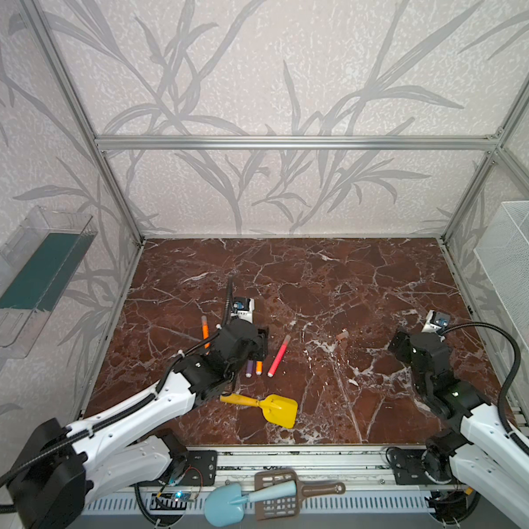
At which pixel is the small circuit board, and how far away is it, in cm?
(176, 495), 72.0 cm
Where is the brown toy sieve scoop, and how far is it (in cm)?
(290, 506), 71.1 cm
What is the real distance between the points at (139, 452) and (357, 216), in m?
0.986
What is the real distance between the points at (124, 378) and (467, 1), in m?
1.258
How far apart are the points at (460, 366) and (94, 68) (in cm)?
126.1
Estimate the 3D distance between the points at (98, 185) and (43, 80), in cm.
31.3
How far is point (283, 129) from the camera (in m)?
0.960
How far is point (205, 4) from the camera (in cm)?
73.5
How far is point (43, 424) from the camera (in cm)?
43.0
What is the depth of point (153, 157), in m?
1.026
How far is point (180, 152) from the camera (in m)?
1.012
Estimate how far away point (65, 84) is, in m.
0.817
